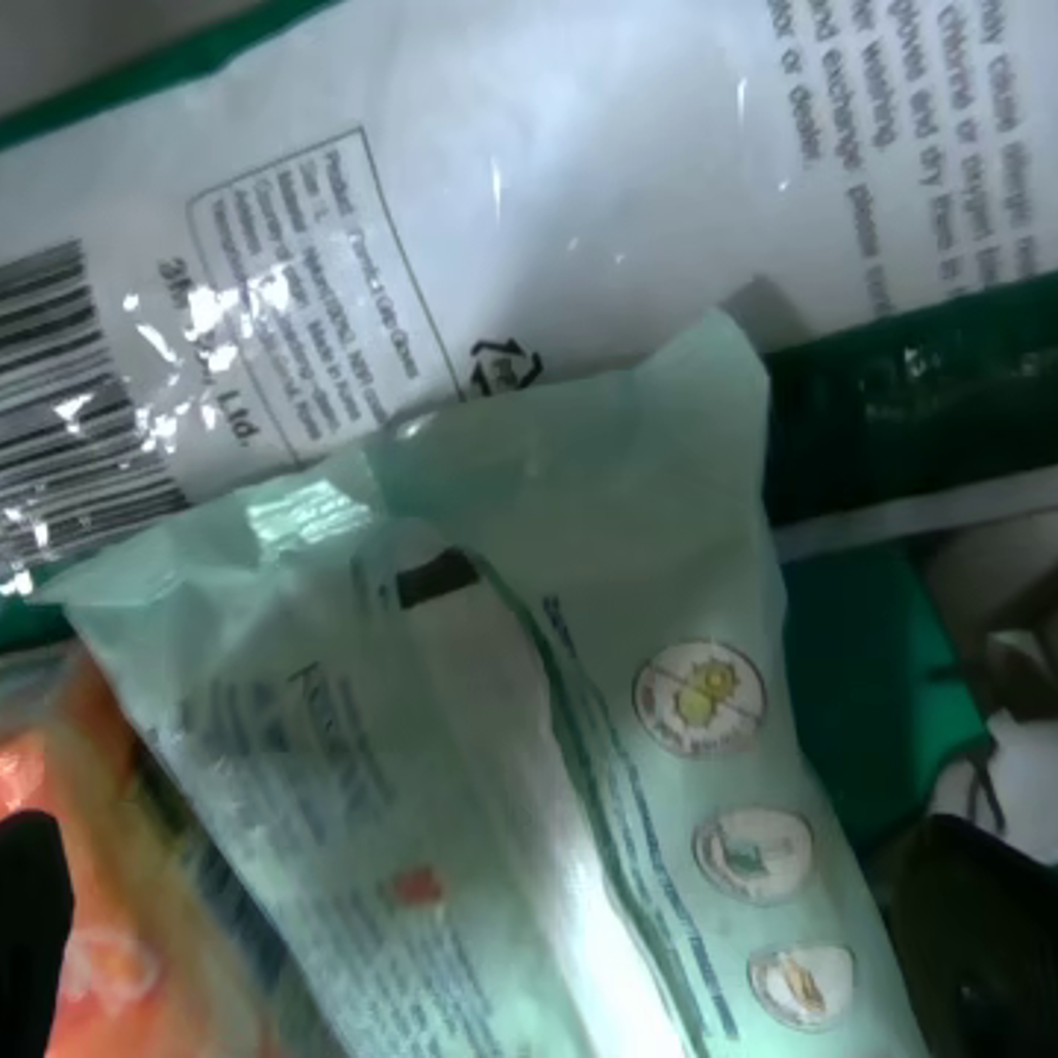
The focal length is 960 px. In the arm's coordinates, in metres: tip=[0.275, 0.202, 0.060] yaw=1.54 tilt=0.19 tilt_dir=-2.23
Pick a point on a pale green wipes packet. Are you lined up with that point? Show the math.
Pale green wipes packet: pixel (439, 645)
Where the gripper would land: (480, 804)
Error right in the image ≈ -0.006 m
Error up in the image ≈ 0.019 m
Image right, in the arm's axes = (cos(yaw), sin(yaw)) = (cos(1.54), sin(1.54)) = (0.031, 1.000)
Image up, in the arm's axes = (-sin(yaw), cos(yaw)) = (-1.000, 0.031)
Move = error right · image right + error up · image up = -0.006 · (0.031, 1.000) + 0.019 · (-1.000, 0.031) = (-0.019, -0.005) m
Target = tip + move = (0.275, 0.202) + (-0.019, -0.005) = (0.256, 0.197) m
Distance to move = √((-0.019)² + (-0.005)²) = 0.01965 m
Lined up (within 0.02 m)? 0.01965 < 0.02, so yes
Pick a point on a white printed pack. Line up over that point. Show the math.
White printed pack: pixel (321, 239)
Where the gripper would land: (480, 804)
Error right in the image ≈ -0.023 m
Error up in the image ≈ 0.058 m
Image right, in the arm's axes = (cos(yaw), sin(yaw)) = (cos(1.54), sin(1.54)) = (0.031, 1.000)
Image up, in the arm's axes = (-sin(yaw), cos(yaw)) = (-1.000, 0.031)
Move = error right · image right + error up · image up = -0.023 · (0.031, 1.000) + 0.058 · (-1.000, 0.031) = (-0.059, -0.021) m
Target = tip + move = (0.275, 0.202) + (-0.059, -0.021) = (0.216, 0.181) m
Distance to move = √((-0.059)² + (-0.021)²) = 0.063 m
Lined up before the move (within 0.02 m)? 0.063 ≥ 0.02, so no
